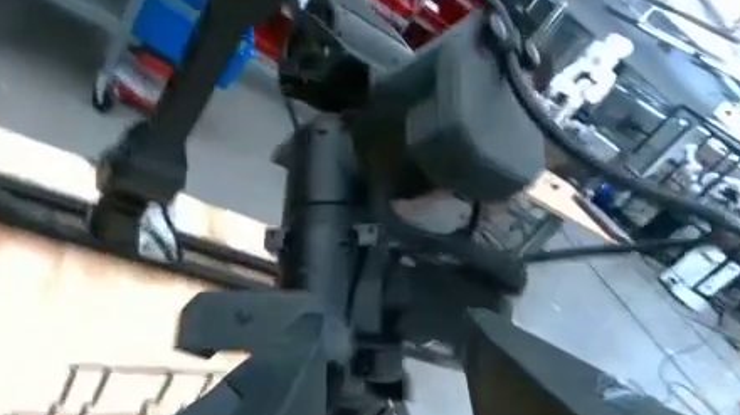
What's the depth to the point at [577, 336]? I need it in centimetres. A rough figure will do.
approximately 355 centimeters
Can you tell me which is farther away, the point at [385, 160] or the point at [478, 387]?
the point at [385, 160]
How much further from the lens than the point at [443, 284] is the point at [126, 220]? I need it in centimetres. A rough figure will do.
approximately 38 centimeters
